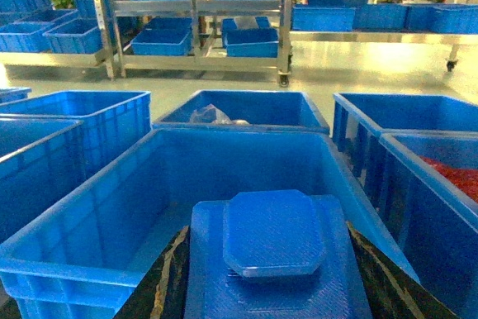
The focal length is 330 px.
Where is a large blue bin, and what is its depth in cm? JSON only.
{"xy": [287, 111], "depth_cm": 103.0}
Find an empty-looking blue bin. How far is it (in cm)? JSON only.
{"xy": [448, 220], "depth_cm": 38.7}
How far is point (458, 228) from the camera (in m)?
0.36
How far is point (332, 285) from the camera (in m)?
0.07
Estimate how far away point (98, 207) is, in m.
0.40
